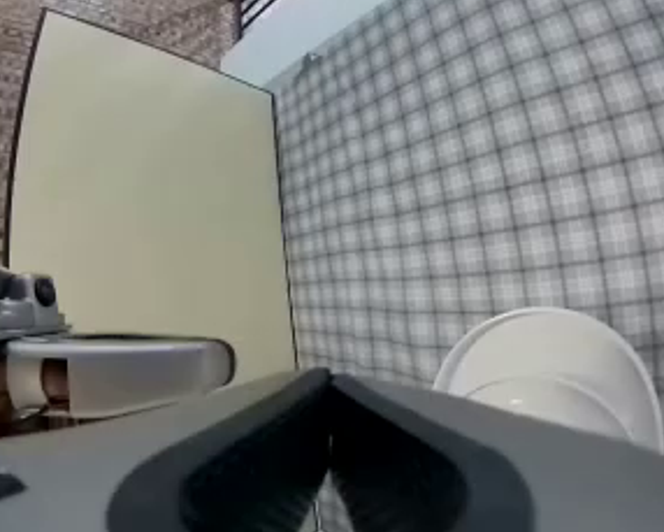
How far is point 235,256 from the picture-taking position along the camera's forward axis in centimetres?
110.3

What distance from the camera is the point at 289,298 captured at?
126.9cm

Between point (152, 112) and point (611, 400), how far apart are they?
46.13 inches

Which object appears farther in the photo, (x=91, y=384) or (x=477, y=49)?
(x=477, y=49)

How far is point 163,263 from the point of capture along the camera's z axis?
918 millimetres

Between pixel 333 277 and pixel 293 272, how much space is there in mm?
217

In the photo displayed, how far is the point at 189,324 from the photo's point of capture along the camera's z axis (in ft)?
3.207

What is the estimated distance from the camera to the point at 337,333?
107.8 centimetres

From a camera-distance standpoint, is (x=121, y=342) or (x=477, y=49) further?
(x=477, y=49)

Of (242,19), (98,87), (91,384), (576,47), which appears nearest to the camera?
(91,384)

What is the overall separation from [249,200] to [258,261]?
0.207 metres

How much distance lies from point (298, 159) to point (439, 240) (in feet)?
2.008

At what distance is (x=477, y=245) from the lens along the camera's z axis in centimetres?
70.3

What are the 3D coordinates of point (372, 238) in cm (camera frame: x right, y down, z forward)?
(10.8, -7.2, 92.6)

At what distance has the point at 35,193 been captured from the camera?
660 mm

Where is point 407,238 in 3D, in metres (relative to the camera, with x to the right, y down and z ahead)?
(0.183, -0.065, 0.839)

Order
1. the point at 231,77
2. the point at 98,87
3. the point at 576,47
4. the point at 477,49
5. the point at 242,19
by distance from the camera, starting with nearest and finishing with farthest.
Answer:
the point at 576,47, the point at 477,49, the point at 98,87, the point at 231,77, the point at 242,19

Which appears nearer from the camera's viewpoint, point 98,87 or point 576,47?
point 576,47

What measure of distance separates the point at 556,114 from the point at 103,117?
106.3cm

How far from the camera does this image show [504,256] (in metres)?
0.662

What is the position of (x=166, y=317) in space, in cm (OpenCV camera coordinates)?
(-45.5, 15.1, 92.3)

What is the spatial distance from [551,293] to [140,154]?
1.037 m

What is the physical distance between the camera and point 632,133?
467mm
